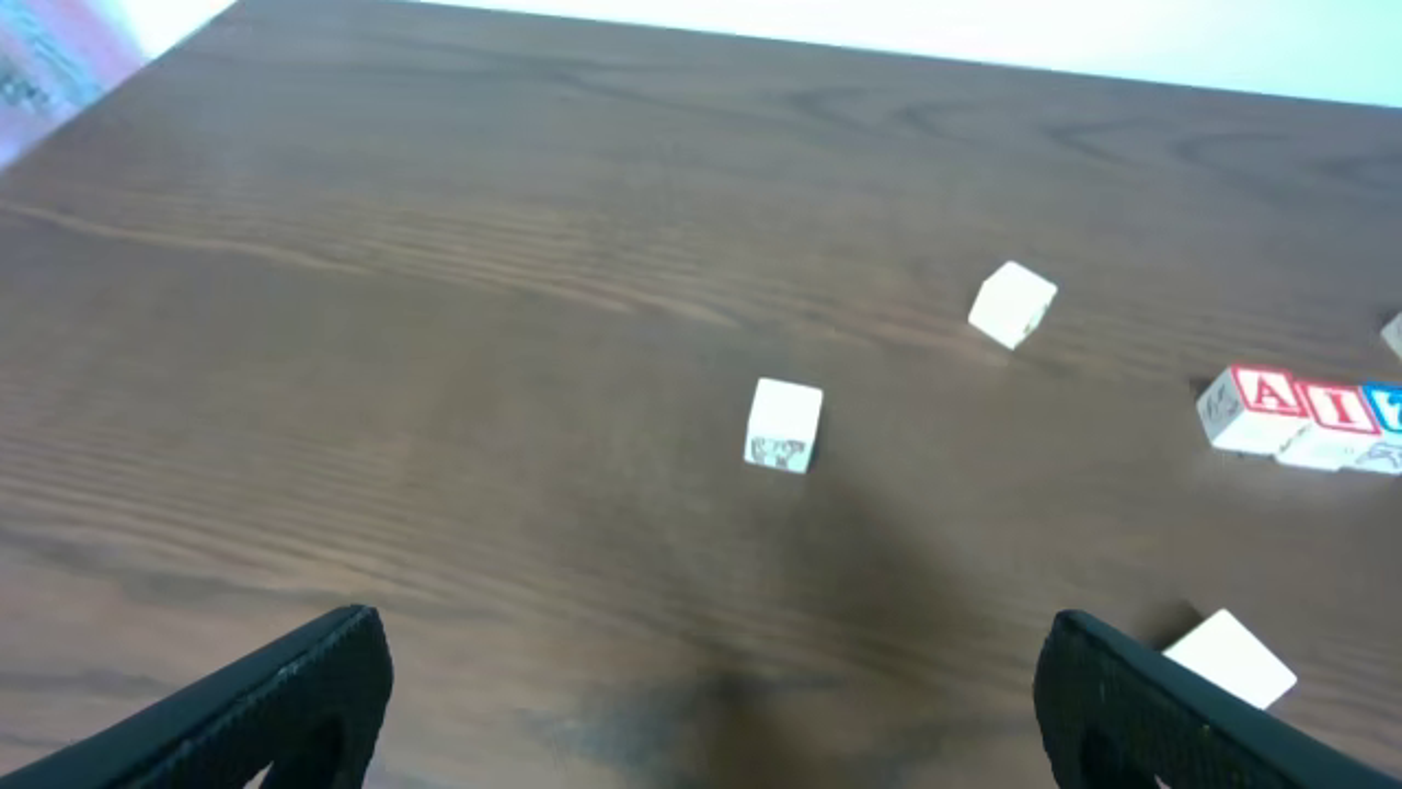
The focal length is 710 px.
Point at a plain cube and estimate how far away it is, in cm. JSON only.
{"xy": [1219, 649], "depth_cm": 26.0}
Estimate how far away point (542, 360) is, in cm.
37.8
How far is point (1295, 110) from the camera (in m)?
0.56
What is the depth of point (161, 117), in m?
0.51
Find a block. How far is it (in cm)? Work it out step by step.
Location: (1015, 294)
Edge pixels: (991, 334), (1032, 272)
Apparent span = sqrt((1032 - 991)^2 + (334 - 272)^2) = 74 px
True span ≈ 3.9 cm
Distance from the camera = focal length * true span / apparent span = 710 * 3.9 / 74 = 37.4 cm
